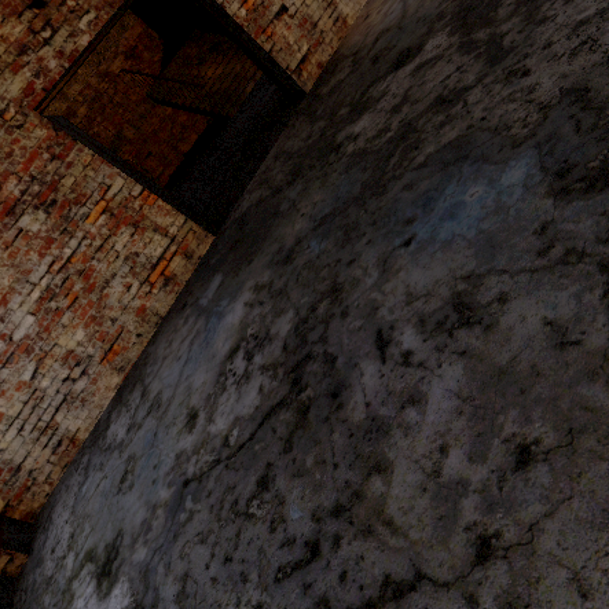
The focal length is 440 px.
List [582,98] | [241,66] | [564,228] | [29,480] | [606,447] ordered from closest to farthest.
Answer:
[606,447]
[564,228]
[582,98]
[29,480]
[241,66]

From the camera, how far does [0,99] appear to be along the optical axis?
435cm

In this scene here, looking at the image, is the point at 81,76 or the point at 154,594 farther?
the point at 81,76

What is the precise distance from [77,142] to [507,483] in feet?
16.5

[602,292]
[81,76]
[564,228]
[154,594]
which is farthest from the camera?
[81,76]

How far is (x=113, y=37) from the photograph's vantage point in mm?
12745

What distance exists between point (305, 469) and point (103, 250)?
387cm

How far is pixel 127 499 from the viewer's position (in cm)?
329

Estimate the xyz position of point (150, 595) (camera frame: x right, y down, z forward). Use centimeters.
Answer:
(-80, 152, 241)

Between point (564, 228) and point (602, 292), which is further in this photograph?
point (564, 228)

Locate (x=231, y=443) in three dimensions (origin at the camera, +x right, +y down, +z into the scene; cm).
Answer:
(-41, 80, 259)

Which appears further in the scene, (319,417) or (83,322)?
(83,322)

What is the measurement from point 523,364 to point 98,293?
15.0ft

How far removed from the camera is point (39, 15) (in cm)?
443

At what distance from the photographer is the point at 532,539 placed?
116 centimetres

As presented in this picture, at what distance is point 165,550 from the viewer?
2.53 metres

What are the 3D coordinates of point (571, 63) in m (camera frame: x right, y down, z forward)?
(1.30, -1.17, 2.03)

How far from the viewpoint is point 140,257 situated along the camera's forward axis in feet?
16.7

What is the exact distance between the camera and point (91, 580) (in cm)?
304

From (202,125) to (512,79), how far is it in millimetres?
13406

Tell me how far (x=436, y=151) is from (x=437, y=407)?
64.2 inches

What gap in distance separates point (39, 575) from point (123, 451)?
1.16 metres

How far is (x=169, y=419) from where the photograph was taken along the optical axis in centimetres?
348
